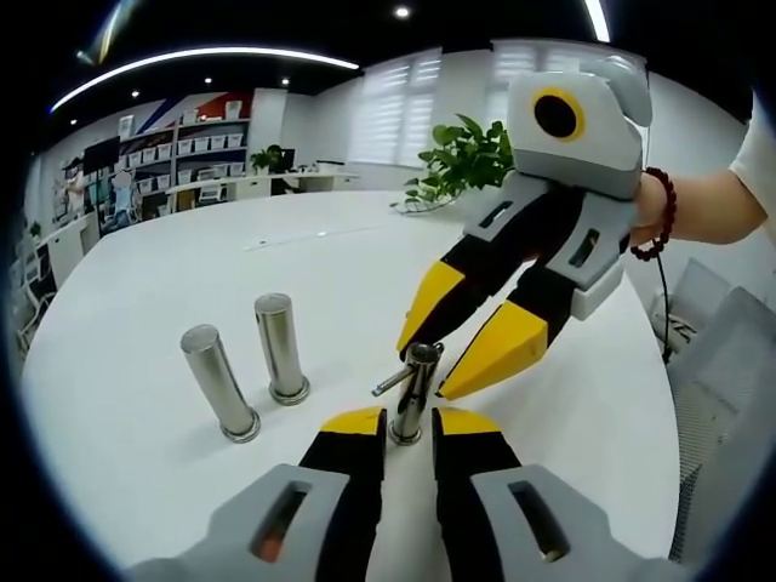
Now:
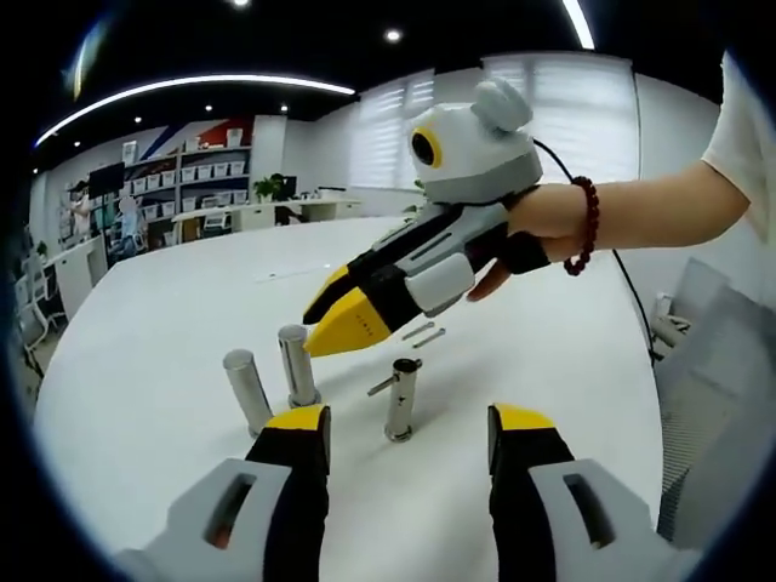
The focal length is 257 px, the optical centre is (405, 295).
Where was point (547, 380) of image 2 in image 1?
[566, 370]
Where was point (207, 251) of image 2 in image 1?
[201, 220]
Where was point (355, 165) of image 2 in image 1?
[356, 140]
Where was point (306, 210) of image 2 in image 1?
[302, 183]
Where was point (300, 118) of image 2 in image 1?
[301, 91]
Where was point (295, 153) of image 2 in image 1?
[294, 126]
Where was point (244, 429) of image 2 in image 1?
[215, 425]
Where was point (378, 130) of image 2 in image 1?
[381, 106]
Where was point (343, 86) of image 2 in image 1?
[347, 61]
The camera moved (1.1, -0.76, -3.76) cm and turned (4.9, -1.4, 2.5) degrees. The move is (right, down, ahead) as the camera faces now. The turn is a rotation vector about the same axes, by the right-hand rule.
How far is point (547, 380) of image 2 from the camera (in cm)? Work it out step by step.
In image 1: (566, 370)
Lens distortion: too large to triangulate
Depth ≈ 22.1 cm
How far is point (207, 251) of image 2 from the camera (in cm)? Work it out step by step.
In image 1: (201, 220)
Lens distortion: too large to triangulate
Depth ≈ 55.9 cm
